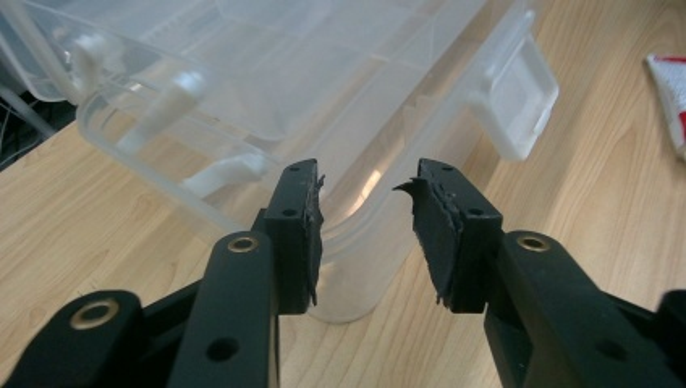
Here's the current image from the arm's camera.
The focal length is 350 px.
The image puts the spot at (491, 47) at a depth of 18.0 cm.
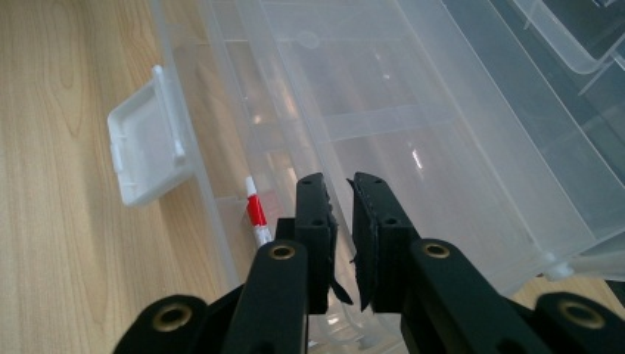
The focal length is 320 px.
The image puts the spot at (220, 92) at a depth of 31.0 cm.
